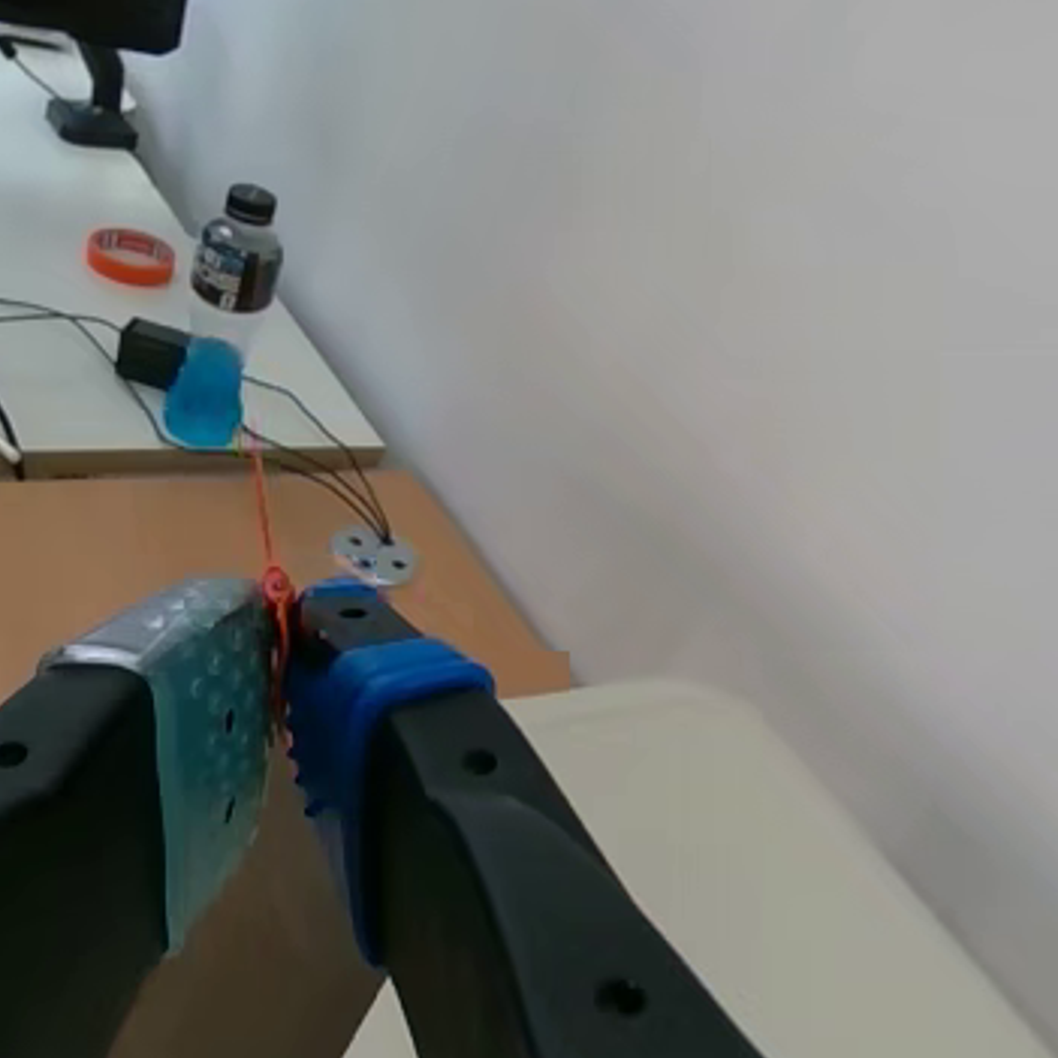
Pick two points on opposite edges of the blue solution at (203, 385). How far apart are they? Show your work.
True size: about 9.3 cm
Edges: (203, 339), (203, 447)
Size in pixels = 447 - 339 = 108 px
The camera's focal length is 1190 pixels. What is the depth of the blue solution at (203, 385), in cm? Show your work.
Depth = focal length * true size / size in pixels = 1190 * 9.3 / 108 = 102.5 cm
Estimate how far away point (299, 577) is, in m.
0.951
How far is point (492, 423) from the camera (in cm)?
100.4
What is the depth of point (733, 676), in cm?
80.9
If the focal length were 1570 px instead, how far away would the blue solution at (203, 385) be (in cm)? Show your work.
Depth = focal length * true size / size in pixels = 1570 * 9.3 / 108 = 135.2 cm
